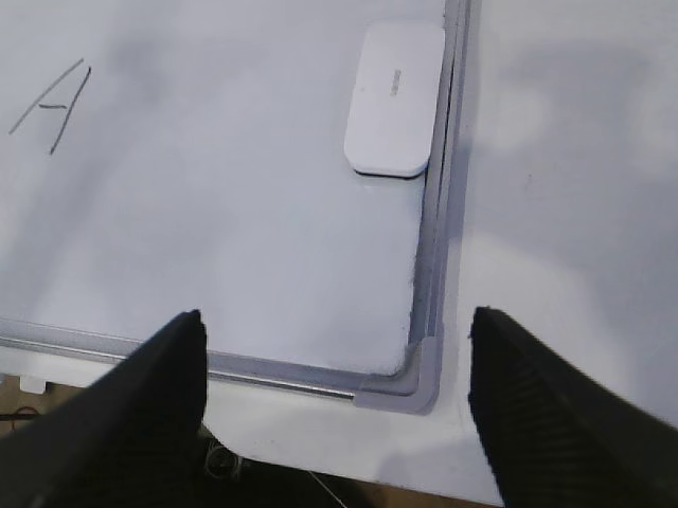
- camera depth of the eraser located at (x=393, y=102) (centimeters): 36.8
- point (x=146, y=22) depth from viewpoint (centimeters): 47.0
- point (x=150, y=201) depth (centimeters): 39.4
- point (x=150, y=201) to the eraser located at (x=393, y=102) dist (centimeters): 19.5
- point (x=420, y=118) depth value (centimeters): 36.1
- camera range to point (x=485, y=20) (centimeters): 43.4
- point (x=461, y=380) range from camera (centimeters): 32.5
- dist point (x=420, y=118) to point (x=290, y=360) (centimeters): 18.6
